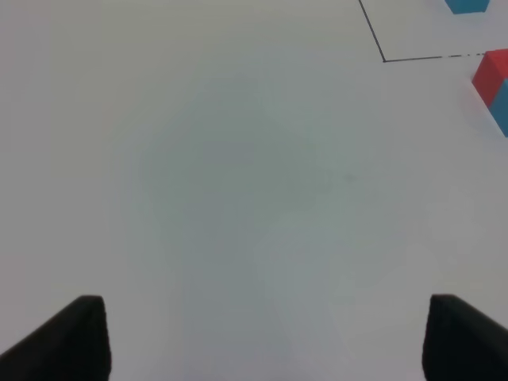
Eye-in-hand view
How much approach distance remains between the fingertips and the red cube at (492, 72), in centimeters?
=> Depth-wise, along the approach, the red cube at (492, 72) lies in front of the fingers by 36.8 centimeters.
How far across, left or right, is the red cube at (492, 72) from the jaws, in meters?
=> Measured left/right from the fingertips, the red cube at (492, 72) sits 0.222 meters to the right.
